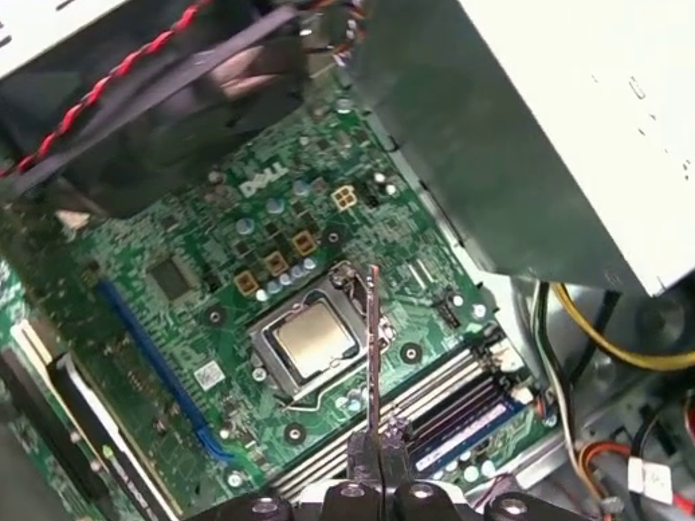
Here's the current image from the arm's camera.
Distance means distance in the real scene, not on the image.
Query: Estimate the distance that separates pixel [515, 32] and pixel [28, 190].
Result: 13.7 centimetres or so.
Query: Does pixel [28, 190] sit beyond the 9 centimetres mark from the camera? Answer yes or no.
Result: Yes
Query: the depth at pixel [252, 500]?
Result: Roughly 10.1 centimetres.
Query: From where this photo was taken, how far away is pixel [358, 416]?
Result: Depth: 28.4 centimetres.
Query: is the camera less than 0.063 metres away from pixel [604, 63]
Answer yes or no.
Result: No
